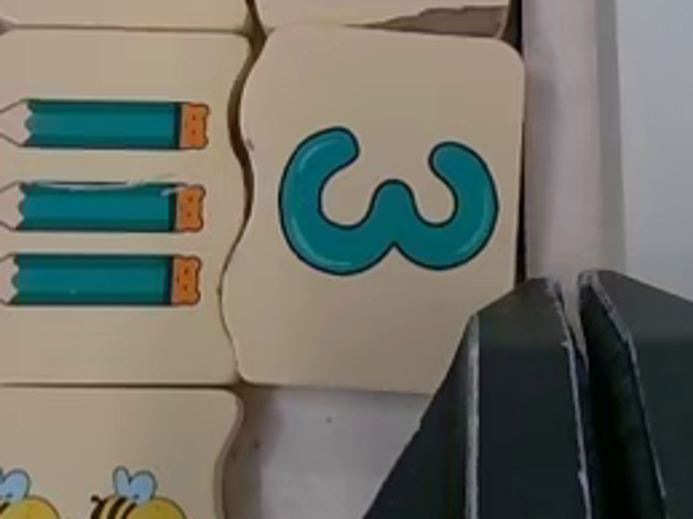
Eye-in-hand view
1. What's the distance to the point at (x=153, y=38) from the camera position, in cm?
About 10.6 cm from the camera.
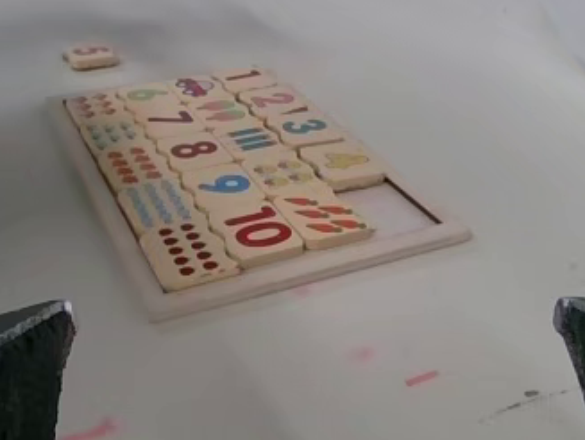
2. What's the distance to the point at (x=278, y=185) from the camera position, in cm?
About 29.6 cm from the camera.
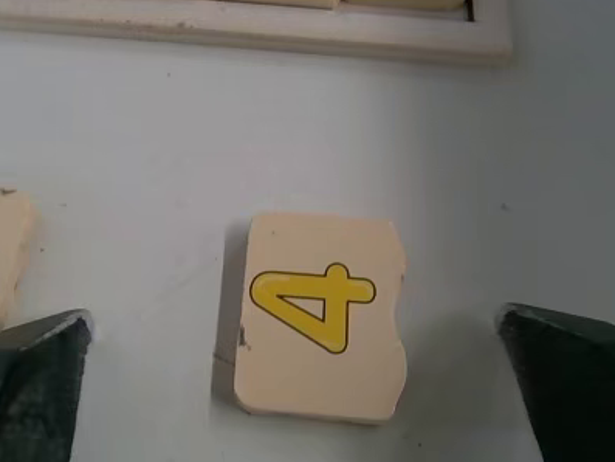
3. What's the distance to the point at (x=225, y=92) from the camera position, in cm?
About 12.5 cm from the camera.
